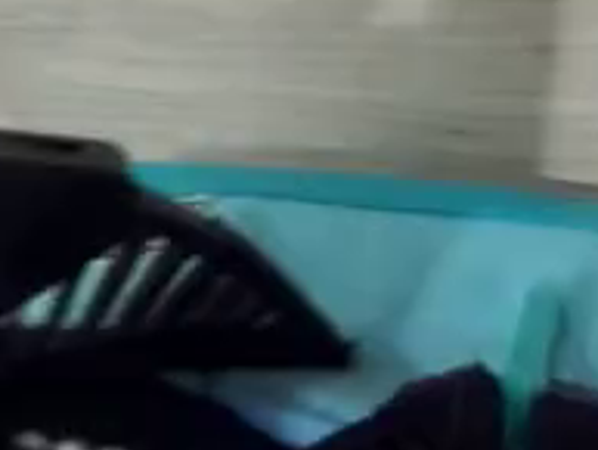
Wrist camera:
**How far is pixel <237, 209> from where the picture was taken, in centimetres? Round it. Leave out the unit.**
29

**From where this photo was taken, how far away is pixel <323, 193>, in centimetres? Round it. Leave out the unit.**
28

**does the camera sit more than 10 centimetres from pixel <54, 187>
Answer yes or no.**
Yes.

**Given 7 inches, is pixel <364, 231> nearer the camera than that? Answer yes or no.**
No.

